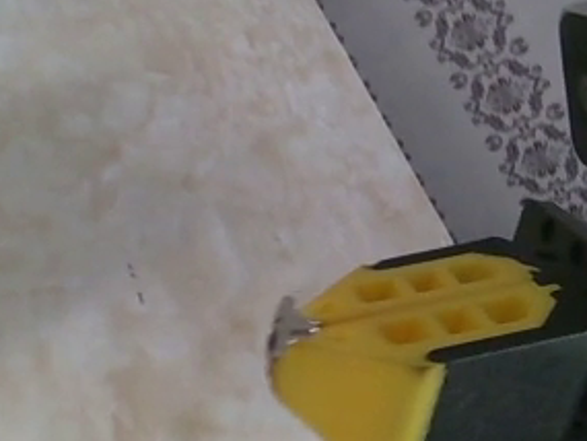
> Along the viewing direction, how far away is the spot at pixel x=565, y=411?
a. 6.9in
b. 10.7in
a
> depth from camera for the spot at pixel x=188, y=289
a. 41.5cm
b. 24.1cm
a
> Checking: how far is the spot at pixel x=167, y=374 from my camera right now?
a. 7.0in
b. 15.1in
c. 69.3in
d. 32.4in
b
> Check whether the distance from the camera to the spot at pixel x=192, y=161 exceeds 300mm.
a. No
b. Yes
b
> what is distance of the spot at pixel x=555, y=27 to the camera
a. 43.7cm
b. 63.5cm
b
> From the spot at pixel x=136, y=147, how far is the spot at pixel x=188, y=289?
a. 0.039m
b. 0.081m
b
